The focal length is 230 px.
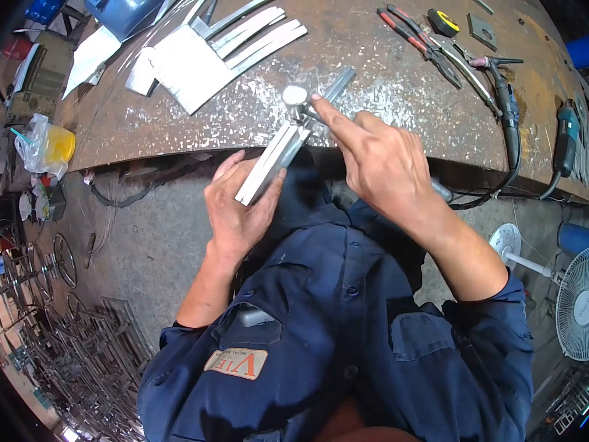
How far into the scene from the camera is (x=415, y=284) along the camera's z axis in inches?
19.83

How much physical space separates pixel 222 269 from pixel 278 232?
247 millimetres

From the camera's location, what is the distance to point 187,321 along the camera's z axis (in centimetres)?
32.1

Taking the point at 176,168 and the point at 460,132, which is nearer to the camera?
the point at 460,132

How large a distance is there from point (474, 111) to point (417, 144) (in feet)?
0.771

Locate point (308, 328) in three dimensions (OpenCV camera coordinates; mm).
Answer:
(14, 114, 221)

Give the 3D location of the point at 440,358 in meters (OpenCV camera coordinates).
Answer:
(0.144, 0.137, 0.159)

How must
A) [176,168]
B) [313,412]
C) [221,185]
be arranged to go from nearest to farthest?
1. [313,412]
2. [221,185]
3. [176,168]

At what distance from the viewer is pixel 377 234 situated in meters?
0.480

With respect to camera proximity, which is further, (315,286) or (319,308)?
(315,286)

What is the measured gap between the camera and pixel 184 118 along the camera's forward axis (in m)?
0.324

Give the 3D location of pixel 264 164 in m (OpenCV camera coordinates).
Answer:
(-0.034, -0.062, 0.243)

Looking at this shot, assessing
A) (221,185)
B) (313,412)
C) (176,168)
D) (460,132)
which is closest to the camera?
(313,412)

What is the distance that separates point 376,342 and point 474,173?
3.789 ft

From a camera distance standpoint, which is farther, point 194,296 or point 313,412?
point 194,296

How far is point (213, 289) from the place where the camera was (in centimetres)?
29.9

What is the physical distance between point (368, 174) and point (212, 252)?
21.7 cm

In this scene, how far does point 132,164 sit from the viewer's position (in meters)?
0.623

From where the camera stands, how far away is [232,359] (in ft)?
0.698

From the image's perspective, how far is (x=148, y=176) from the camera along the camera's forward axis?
1.043 m

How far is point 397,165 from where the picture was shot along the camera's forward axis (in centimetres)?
18.7

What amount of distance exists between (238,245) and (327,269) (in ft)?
0.416

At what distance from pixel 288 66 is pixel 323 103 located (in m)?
0.153
